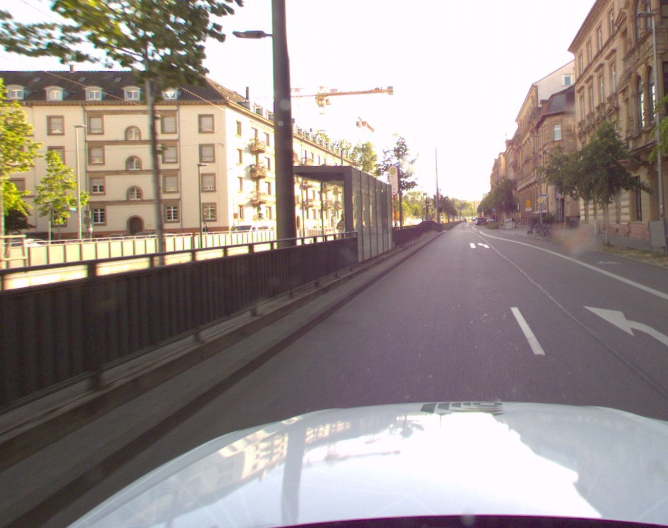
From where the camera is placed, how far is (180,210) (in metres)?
58.4

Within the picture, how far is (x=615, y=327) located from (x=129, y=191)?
59010mm

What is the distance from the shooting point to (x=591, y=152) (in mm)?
20668

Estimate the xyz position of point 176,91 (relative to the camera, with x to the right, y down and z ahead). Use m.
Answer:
(-1.77, -2.02, 6.31)

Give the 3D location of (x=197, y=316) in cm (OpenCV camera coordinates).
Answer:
(-133, 51, 577)

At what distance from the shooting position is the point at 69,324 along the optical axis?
413 cm

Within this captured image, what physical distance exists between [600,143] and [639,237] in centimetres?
744

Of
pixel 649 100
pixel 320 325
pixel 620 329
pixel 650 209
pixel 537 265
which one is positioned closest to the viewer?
pixel 620 329

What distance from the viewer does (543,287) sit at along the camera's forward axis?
1031 centimetres

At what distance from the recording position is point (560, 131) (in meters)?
55.8

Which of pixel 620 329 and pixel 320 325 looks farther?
pixel 320 325

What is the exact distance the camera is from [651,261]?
14.2 metres

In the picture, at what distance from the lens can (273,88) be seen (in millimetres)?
9264

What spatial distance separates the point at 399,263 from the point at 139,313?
12.3m

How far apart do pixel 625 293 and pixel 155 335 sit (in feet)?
27.8

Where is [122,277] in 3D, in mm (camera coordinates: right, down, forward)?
(-1645, 82, 4676)

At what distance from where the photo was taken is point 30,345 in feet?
12.7

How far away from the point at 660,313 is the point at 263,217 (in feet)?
202

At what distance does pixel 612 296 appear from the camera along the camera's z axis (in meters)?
8.79

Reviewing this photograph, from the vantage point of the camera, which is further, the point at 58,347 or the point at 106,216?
the point at 106,216

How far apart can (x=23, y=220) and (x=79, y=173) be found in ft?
23.7

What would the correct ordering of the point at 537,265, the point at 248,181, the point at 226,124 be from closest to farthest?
the point at 537,265 → the point at 226,124 → the point at 248,181

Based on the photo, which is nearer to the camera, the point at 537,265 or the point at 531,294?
the point at 531,294
